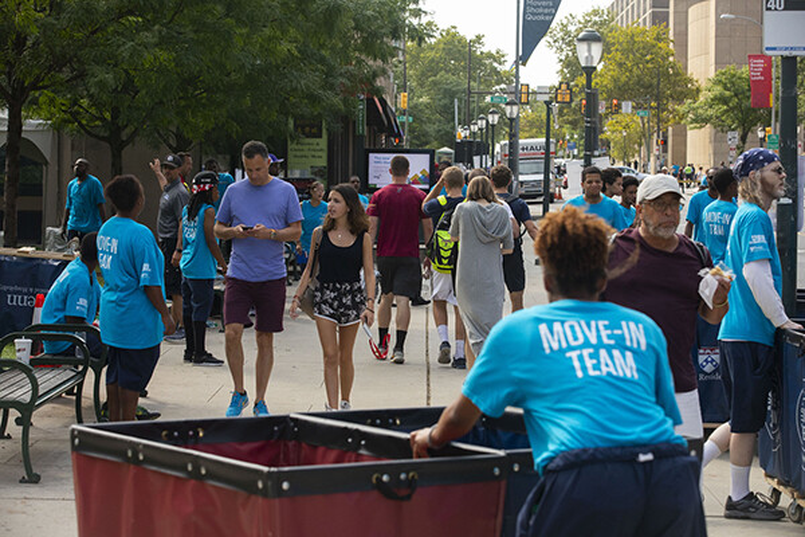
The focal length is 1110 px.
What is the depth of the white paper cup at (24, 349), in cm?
762.9
